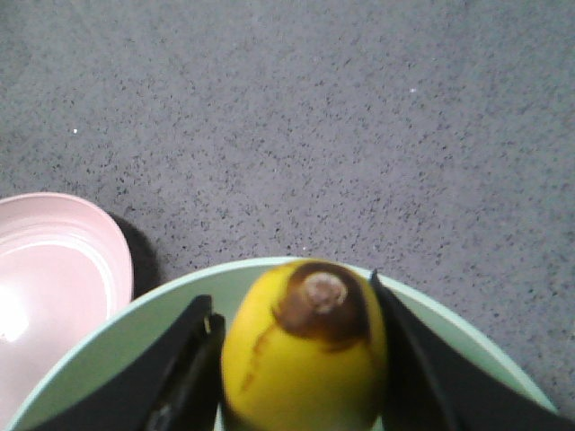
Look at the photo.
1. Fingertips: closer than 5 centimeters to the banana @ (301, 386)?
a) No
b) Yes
b
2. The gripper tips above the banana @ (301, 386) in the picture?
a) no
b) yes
b
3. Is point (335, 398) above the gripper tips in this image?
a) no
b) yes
a
